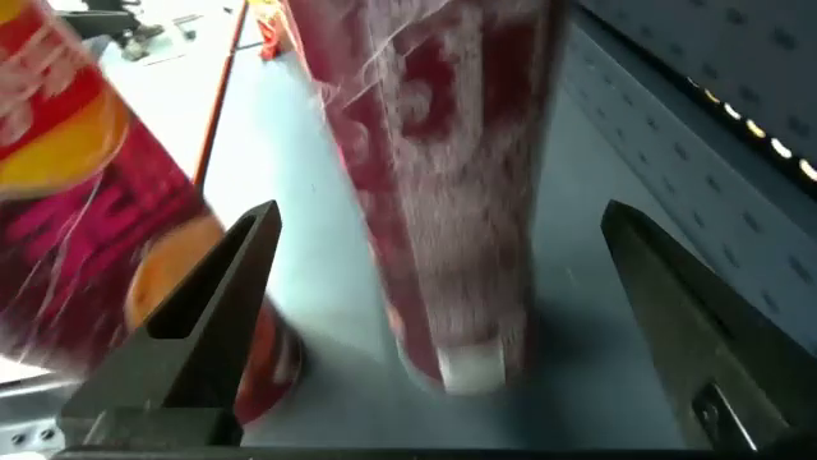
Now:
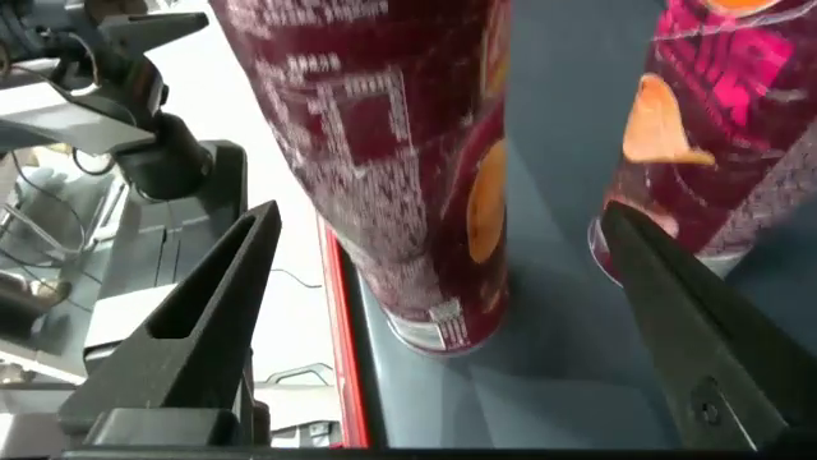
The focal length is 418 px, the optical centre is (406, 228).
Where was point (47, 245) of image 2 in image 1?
hidden
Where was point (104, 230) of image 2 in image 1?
hidden
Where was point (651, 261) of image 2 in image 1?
on the gripper
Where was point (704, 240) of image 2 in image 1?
[426, 338]
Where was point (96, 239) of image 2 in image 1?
hidden
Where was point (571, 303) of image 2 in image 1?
[360, 386]
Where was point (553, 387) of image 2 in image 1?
out of view
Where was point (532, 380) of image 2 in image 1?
out of view
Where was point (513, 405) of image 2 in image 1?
out of view
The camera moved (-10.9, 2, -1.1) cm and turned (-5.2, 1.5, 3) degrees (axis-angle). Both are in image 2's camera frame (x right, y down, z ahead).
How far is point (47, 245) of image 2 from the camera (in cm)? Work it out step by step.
Same point in image 1: hidden, so can't triangulate
Depth by eye ≈ 151.3 cm
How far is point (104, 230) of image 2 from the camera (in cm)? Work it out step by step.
Same point in image 1: hidden, so can't triangulate
Depth by eye ≈ 154.2 cm
